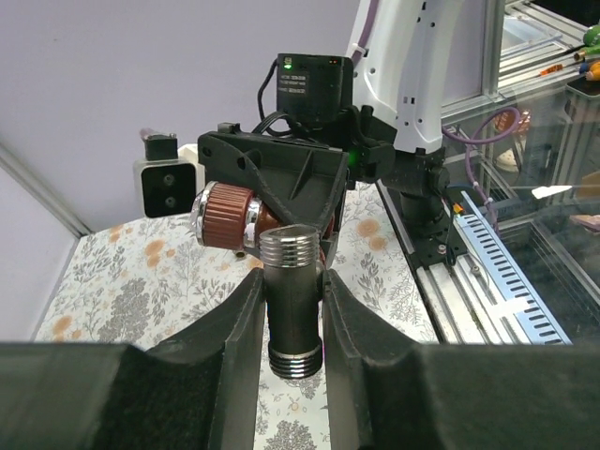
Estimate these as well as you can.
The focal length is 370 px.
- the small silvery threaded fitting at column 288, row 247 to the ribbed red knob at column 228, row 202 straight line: 0.090 m.
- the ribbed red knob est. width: 0.023 m.
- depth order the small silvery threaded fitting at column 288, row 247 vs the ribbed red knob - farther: The ribbed red knob.
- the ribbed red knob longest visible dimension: 0.035 m.
